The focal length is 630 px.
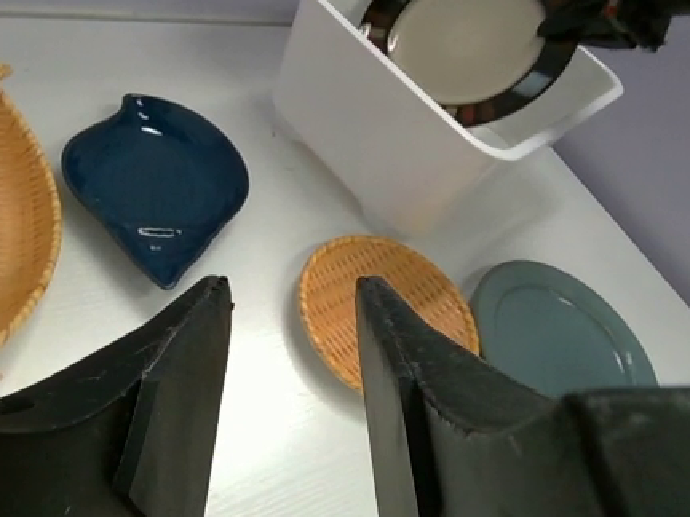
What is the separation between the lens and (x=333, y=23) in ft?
1.792

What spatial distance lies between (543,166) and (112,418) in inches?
34.22

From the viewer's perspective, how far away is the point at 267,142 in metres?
0.655

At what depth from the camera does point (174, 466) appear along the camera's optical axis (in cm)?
9.5

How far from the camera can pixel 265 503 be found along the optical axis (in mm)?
436

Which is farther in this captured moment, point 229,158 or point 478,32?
point 478,32

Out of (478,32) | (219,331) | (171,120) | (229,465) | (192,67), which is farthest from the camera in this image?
(192,67)

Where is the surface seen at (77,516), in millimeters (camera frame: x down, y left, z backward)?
(25, 26, -62)

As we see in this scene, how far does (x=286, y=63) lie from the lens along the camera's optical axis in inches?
24.22

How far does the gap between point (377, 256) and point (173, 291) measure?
20.1 centimetres

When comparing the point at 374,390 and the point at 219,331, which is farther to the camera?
the point at 219,331

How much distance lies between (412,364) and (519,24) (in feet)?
1.891

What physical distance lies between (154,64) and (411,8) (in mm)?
280

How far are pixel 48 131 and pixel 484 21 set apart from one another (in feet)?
1.398

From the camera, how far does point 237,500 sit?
42.9 centimetres

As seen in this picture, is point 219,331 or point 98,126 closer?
point 219,331

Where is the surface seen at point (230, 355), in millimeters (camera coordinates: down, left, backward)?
(75, 90, -491)

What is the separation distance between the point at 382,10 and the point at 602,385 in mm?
446

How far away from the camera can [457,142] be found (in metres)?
0.517

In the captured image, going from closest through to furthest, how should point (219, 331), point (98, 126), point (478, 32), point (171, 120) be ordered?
point (219, 331)
point (98, 126)
point (171, 120)
point (478, 32)

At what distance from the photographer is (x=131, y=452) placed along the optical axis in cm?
7.4

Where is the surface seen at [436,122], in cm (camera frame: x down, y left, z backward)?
(-11.5, -7.7, -52.2)

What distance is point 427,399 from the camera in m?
0.075
